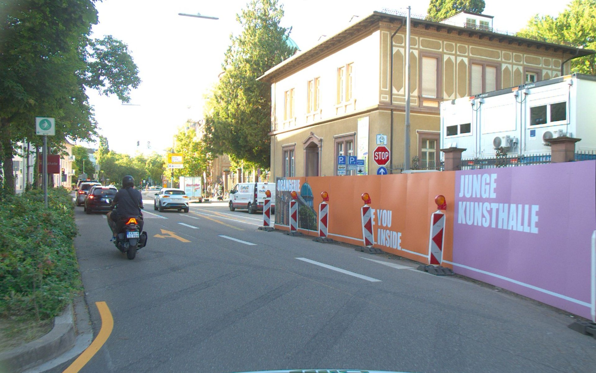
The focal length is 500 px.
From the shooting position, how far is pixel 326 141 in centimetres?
3270

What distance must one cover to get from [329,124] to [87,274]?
25020mm

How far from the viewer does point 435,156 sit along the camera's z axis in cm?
2885

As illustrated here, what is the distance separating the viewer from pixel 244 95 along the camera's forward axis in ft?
140

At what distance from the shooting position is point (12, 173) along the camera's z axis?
2196 centimetres

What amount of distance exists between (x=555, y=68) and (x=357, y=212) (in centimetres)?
2467

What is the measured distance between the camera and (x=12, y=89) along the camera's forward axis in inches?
610

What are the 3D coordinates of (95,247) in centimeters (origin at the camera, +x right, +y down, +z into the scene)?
(-497, 146, 1198)

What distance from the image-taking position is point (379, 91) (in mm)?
27027

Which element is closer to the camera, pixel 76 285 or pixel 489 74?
pixel 76 285

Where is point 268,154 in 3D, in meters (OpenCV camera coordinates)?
(-3.07, -2.41, 44.36)

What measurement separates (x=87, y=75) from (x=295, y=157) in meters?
17.8

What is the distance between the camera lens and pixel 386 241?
13.3 m

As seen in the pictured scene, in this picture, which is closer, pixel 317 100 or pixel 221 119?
pixel 317 100

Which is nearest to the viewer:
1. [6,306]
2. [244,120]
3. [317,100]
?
[6,306]

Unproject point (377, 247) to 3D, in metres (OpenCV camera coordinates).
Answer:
(1.97, 1.63, 13.28)

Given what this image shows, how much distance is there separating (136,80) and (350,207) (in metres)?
12.6

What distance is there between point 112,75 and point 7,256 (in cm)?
1681

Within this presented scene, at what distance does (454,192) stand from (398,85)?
1833 centimetres

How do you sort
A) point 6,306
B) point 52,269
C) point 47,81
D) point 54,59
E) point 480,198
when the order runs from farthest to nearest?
point 47,81 → point 54,59 → point 480,198 → point 52,269 → point 6,306

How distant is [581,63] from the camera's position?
154 feet

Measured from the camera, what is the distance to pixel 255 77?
4339 centimetres

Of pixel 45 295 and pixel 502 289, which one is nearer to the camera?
pixel 45 295
